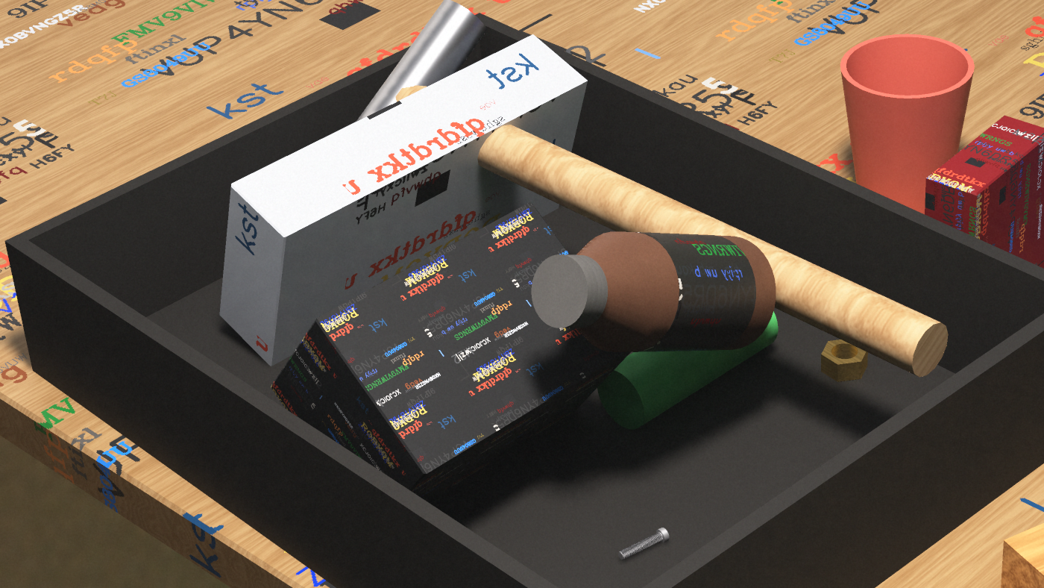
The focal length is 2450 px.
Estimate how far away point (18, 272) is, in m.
1.152
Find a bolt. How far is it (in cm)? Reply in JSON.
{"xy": [645, 543], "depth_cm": 104.2}
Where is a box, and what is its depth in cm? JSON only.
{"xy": [445, 361], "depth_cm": 103.4}
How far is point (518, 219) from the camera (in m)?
1.080
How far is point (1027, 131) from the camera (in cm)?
115.5
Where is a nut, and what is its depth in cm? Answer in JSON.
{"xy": [843, 361], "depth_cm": 113.2}
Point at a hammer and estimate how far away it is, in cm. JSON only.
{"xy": [660, 213], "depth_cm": 111.3}
